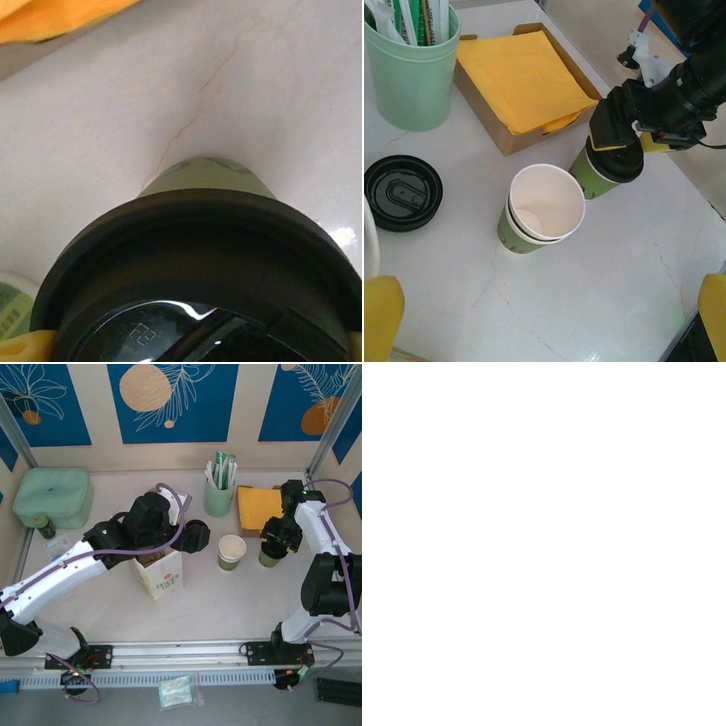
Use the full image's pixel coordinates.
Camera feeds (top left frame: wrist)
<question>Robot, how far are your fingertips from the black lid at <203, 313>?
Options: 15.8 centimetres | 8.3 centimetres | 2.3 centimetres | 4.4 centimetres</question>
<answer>2.3 centimetres</answer>
